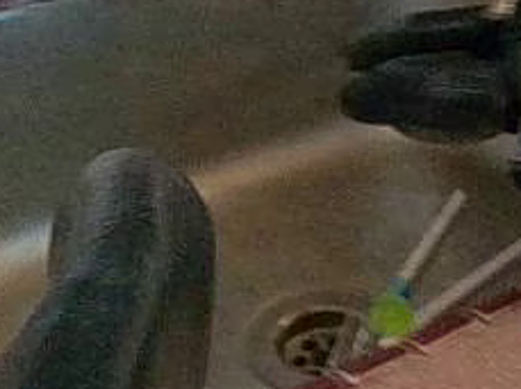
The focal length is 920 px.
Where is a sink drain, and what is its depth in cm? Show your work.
Location: (301, 340)
Edge pixels: (249, 356), (363, 318)
Apparent size = sqrt((363 - 249)^2 + (356 - 318)^2) = 120 px
Actual size: about 6.2 cm
Depth = focal length * actual size / apparent size = 920 * 6.2 / 120 = 47.5 cm
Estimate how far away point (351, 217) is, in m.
0.54
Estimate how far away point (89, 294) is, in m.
0.07
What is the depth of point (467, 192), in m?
0.56
